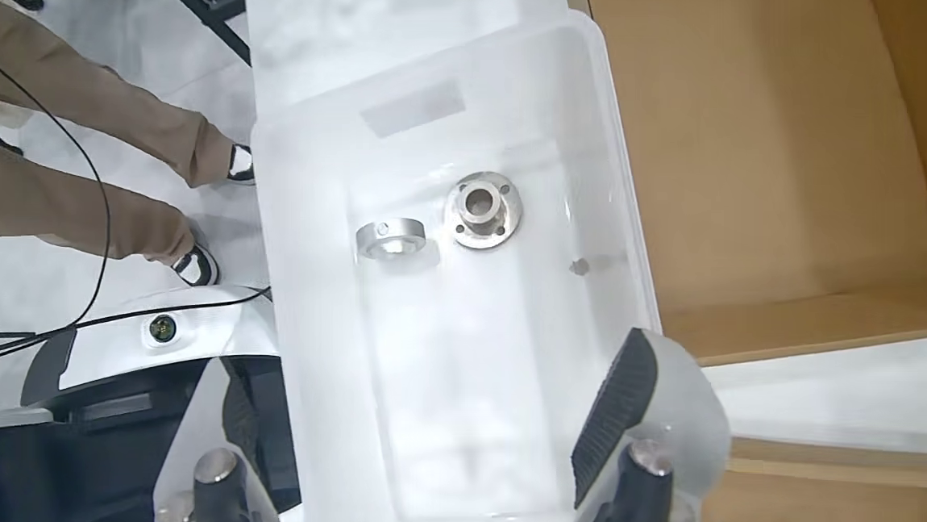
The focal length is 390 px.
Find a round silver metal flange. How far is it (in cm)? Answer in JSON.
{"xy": [483, 203], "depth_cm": 28.7}
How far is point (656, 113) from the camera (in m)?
0.27
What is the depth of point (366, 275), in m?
0.32
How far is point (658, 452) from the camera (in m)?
0.07
